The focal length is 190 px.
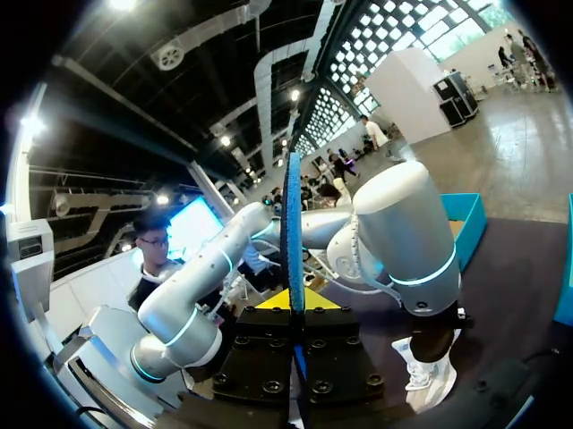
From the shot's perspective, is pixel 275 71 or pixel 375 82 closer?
pixel 375 82

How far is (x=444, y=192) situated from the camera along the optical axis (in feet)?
6.804

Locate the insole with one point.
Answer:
(293, 224)

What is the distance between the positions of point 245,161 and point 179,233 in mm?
6711

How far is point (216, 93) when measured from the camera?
4445mm

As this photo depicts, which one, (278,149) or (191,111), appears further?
(278,149)

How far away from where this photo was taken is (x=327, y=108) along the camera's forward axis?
268.12 inches

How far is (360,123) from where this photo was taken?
6695 millimetres

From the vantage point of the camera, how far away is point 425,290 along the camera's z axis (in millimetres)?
179

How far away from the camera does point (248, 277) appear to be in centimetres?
356.2

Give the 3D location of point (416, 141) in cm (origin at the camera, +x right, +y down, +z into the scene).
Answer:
(376.4, -250.8, 481.0)

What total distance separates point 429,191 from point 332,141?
7.827m

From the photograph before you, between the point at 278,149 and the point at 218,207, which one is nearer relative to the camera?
the point at 218,207

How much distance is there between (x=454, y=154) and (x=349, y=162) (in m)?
4.717

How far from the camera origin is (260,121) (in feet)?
21.774

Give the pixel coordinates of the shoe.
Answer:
[429,374]

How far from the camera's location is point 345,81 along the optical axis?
568.3 centimetres

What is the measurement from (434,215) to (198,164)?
7656 mm

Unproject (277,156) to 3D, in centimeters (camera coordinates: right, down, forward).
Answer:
(-93.2, -266.1, 761.5)
